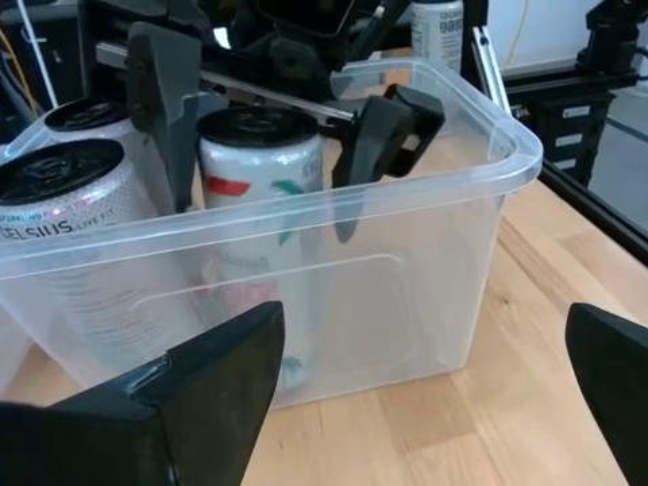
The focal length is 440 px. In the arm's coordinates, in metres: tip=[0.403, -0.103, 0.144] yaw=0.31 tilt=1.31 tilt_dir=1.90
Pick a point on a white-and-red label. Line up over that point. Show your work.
White-and-red label: pixel (258, 176)
Where the gripper would land: below the image
Gap right in the image ≈ -0.058 m
Gap up in the image ≈ 0.086 m
Image right, in the arm's axes = (cos(yaw), sin(yaw)) = (cos(0.31), sin(0.31)) = (0.952, 0.305)
Image up, in the arm's axes = (-sin(yaw), cos(yaw)) = (-0.305, 0.952)
Move = gap right × image right + gap up × image up = -0.058 × (0.952, 0.305) + 0.086 × (-0.305, 0.952) = (-0.081, 0.064) m
New position = tip + move = (0.403, -0.103) + (-0.081, 0.064) = (0.322, -0.039) m
Distance to move = √((-0.081)² + 0.064²) = 0.103 m
Lined up already (within 0.02 m)? 0.103 ≥ 0.02, so no
